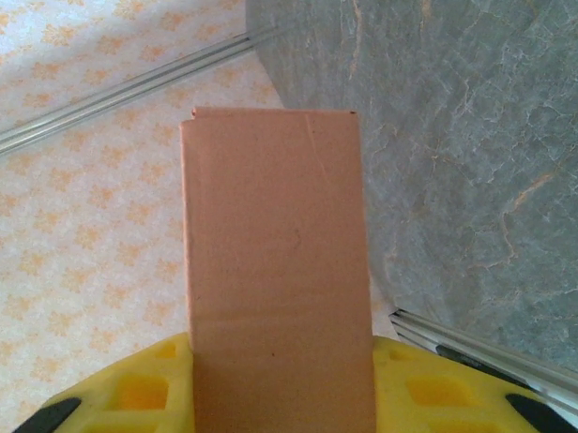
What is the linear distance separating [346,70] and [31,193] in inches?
28.45

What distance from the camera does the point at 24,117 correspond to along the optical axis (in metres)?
0.763

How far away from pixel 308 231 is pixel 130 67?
0.837m

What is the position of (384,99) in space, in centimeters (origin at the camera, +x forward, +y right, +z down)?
(42.9, 11.2, -13.8)

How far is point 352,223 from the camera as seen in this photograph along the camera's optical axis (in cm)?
8.6

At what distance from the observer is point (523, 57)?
0.797 feet

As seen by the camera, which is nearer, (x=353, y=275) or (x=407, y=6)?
(x=353, y=275)

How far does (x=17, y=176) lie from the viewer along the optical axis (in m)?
0.790

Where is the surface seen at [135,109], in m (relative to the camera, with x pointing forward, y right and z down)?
(0.833, -0.352, -0.246)

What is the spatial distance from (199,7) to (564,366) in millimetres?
785

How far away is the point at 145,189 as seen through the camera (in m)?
0.820

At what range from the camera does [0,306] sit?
0.764m

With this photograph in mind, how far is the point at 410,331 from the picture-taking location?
0.745m

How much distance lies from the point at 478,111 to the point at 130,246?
72.7 centimetres

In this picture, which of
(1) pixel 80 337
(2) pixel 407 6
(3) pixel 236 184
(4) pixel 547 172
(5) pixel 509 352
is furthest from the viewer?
(1) pixel 80 337

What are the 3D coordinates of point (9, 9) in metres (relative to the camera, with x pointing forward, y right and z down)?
(0.522, -0.404, -0.299)

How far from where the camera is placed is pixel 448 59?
1.002ft

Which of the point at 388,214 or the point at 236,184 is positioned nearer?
the point at 236,184

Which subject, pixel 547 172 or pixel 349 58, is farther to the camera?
pixel 349 58

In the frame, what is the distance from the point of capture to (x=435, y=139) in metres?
0.374

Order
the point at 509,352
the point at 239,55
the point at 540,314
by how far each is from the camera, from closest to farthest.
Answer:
the point at 540,314
the point at 509,352
the point at 239,55

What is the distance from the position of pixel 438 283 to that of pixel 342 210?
0.493m

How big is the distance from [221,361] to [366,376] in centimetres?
3.2
